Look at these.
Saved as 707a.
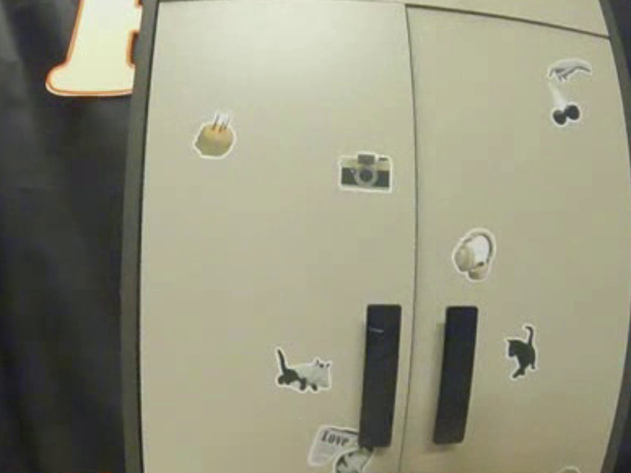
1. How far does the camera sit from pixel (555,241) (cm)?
45.2
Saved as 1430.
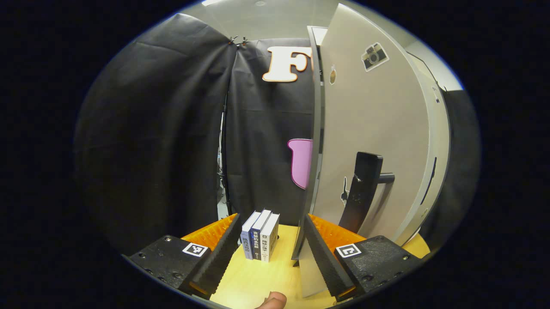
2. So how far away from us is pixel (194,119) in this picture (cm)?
52.0
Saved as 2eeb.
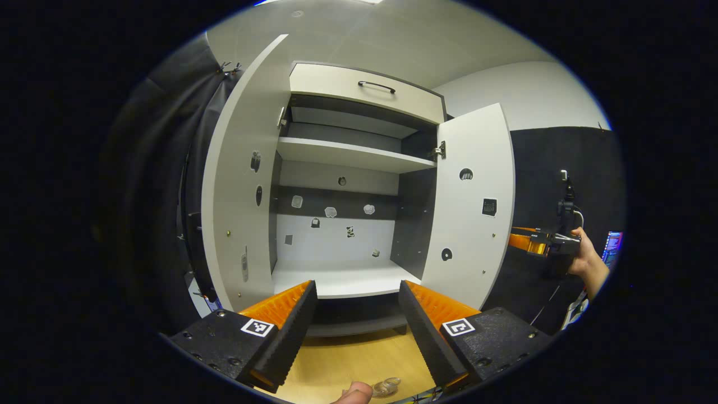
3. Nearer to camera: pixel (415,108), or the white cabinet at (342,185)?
pixel (415,108)
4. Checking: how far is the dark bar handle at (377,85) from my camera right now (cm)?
40.1
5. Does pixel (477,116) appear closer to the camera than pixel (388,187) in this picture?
Yes.
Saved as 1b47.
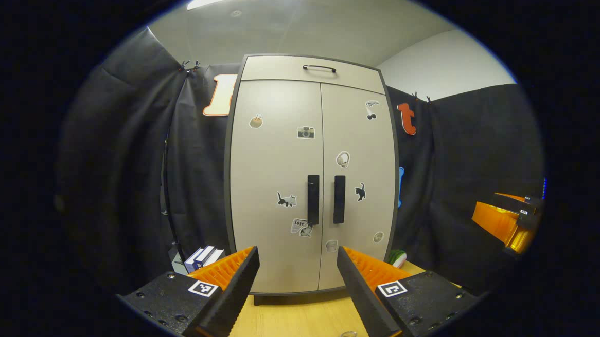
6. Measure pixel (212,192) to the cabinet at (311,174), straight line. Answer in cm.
55.3
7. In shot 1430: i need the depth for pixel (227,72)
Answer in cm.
58.2
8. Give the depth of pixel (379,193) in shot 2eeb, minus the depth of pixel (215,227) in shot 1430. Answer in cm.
63.1
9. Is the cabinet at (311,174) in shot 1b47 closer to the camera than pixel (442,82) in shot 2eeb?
Yes.
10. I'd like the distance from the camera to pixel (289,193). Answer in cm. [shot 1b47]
40.6
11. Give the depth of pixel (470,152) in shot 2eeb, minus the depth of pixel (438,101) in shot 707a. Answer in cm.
-8.6
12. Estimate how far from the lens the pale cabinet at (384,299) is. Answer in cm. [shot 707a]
44.1
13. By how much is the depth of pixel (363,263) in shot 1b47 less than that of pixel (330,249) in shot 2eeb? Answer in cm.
57.8
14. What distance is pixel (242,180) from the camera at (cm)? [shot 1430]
70.2
